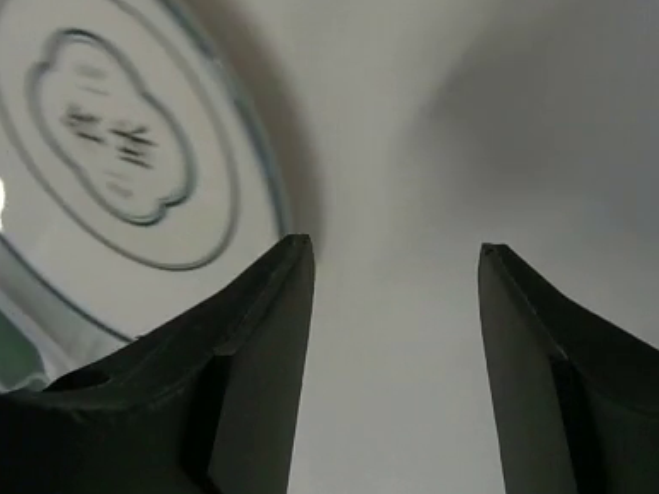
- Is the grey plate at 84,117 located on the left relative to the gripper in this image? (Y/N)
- Y
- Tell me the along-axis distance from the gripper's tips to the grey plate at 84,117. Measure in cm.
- 12.7 cm
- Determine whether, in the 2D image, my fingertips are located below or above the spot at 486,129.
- below
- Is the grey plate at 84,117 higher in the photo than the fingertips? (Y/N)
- Y
